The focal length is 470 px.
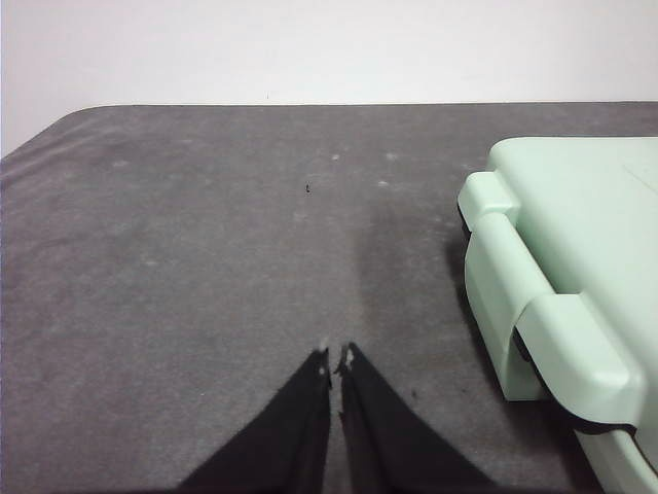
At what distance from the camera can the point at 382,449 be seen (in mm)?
75

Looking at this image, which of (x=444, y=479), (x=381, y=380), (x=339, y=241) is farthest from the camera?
(x=339, y=241)

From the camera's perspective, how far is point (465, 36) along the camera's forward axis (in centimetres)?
64.5

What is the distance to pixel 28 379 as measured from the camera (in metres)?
0.264

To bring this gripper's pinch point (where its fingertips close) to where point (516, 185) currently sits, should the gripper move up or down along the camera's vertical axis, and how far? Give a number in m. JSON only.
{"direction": "up", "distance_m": 0.066}

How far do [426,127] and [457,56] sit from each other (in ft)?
0.440

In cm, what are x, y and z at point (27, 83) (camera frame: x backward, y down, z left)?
(-65.8, -23.0, 43.5)

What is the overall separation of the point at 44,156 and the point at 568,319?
0.555 meters

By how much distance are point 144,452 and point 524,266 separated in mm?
205

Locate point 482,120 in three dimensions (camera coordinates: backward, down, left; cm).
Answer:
(-62.7, -16.9, -19.5)

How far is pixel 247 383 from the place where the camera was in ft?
0.859

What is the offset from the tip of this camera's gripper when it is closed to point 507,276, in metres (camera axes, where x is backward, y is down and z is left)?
(-0.104, -0.016, -0.082)

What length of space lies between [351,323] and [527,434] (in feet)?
0.387

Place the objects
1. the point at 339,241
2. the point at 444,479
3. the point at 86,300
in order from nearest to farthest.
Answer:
the point at 444,479 → the point at 86,300 → the point at 339,241

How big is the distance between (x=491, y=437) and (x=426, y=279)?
129 mm

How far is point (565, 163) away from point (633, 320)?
14.5 centimetres

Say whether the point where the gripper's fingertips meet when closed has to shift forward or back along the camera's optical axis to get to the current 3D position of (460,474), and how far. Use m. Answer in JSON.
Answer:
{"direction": "back", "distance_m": 0.055}

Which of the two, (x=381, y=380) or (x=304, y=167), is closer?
(x=381, y=380)

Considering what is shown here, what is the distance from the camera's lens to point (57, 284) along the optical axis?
33.5 cm

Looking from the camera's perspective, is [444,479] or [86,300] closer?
[444,479]

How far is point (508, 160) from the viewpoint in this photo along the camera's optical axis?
0.301 m

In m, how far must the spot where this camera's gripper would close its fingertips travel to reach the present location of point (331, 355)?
0.160

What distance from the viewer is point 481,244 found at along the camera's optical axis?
262mm

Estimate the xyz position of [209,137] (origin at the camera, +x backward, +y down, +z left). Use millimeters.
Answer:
(-577, -136, 157)

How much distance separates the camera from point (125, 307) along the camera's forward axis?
315mm

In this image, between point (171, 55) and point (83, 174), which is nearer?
point (83, 174)

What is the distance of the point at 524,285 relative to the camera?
21.7cm
